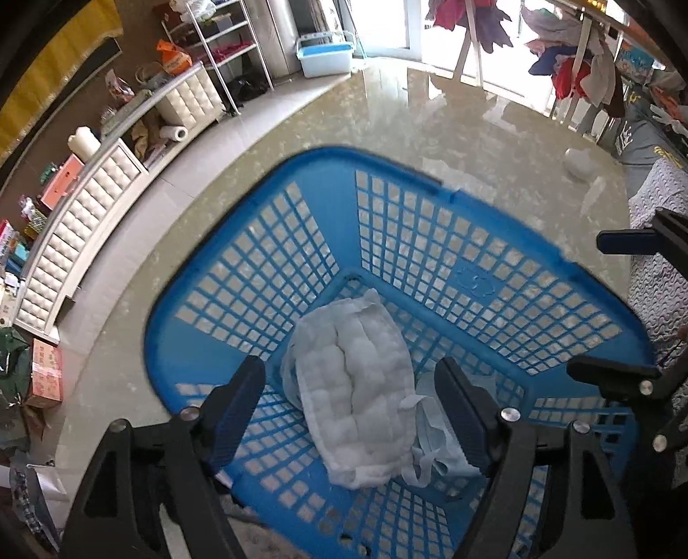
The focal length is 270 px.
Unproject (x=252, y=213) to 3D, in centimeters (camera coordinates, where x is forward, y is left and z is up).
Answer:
(14.2, 5.1, 3.7)

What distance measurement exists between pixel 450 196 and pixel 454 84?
1.591ft

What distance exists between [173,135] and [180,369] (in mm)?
1490

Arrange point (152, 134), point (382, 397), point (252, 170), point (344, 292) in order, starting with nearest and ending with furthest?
point (382, 397) < point (344, 292) < point (252, 170) < point (152, 134)

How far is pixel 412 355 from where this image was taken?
214 mm

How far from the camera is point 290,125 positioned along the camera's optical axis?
0.40m

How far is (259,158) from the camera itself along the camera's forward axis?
37.0 cm

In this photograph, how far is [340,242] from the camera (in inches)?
8.46

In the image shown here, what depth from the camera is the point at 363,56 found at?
1330 mm

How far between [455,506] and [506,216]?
0.22 meters

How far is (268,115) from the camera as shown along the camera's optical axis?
1191 millimetres

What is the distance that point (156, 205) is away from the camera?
1.02m

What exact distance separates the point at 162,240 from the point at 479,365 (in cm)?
42.7

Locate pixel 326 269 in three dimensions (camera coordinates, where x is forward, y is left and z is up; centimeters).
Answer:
(22.7, 1.5, 0.9)

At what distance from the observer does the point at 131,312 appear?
0.957 ft

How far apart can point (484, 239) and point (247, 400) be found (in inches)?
5.77

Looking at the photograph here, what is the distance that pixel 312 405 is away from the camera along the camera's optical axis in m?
0.17

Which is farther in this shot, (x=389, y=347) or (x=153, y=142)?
(x=153, y=142)

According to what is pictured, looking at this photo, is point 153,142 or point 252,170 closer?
point 252,170

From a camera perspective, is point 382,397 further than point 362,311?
No

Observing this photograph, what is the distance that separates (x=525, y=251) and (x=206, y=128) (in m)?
1.69

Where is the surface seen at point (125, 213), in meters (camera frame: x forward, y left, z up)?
(1.059, 1.152, 0.356)

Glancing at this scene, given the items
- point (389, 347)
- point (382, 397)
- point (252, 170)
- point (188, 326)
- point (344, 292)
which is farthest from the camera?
point (252, 170)
